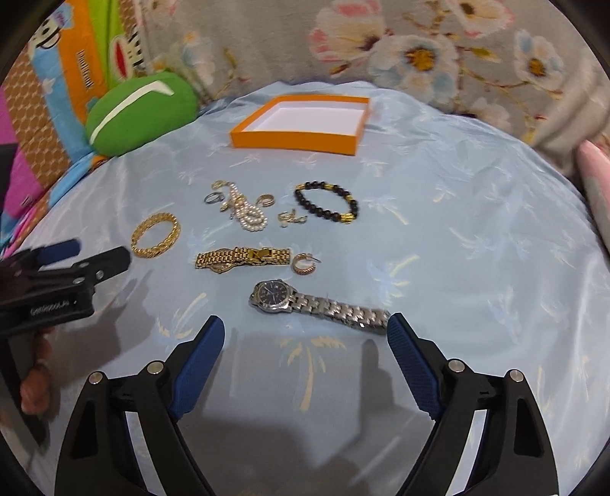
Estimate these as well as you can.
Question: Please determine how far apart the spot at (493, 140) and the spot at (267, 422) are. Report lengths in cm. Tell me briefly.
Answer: The straight-line distance between the spot at (493, 140) and the spot at (267, 422) is 57.2 cm.

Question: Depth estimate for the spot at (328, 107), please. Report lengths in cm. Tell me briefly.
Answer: From where the picture was taken, the spot at (328, 107) is about 43.9 cm away.

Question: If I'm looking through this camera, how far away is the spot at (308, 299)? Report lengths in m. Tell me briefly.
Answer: The spot at (308, 299) appears at a camera distance of 0.151 m.

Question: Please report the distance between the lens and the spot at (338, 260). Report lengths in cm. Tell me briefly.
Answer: The camera is separated from the spot at (338, 260) by 18.0 cm.

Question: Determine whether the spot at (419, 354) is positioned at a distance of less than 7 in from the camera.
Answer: yep

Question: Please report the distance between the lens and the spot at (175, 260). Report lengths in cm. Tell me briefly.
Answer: Looking through the camera, the spot at (175, 260) is about 18.4 cm away.

